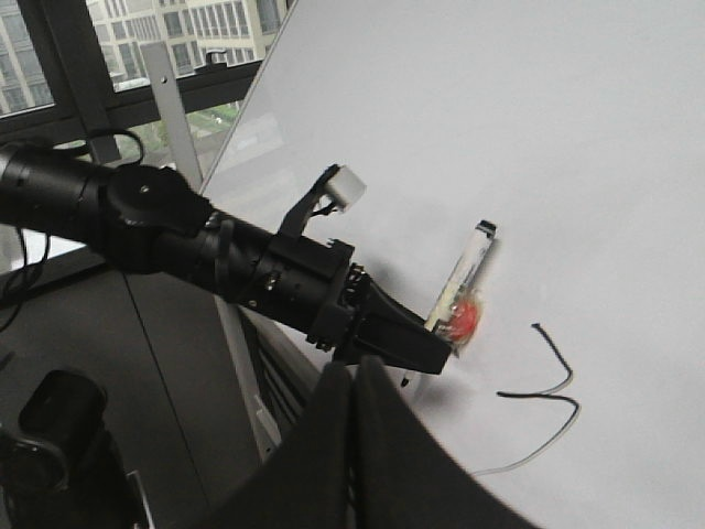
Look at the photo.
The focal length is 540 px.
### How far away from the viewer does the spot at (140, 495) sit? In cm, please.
52.4

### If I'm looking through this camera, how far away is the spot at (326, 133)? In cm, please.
65.5

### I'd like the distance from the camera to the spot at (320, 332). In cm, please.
33.4

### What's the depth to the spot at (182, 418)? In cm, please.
119.9

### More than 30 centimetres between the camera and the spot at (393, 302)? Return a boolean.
true

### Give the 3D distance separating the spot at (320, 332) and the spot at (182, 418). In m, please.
0.991

